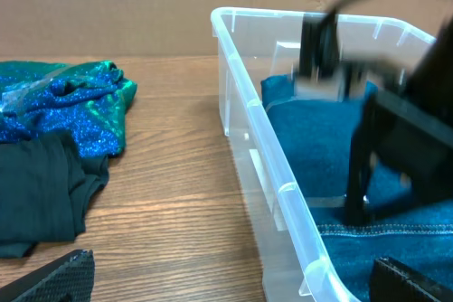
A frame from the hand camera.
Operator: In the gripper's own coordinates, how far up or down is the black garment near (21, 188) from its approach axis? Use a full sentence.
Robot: In the gripper's own frame, the vertical correction needed to align with the black garment near (21, 188) is 5.9 centimeters down.
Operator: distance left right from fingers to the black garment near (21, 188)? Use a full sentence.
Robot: For the fingers to line up with the black garment near (21, 188), the hand should shift 18.7 centimeters to the left.
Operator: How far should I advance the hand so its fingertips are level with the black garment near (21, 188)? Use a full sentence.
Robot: Along where the gripper points, the separation between its tips and the black garment near (21, 188) is 14.8 centimeters.
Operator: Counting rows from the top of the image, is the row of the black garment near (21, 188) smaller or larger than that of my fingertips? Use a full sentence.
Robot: The row number is smaller for the black garment near (21, 188).
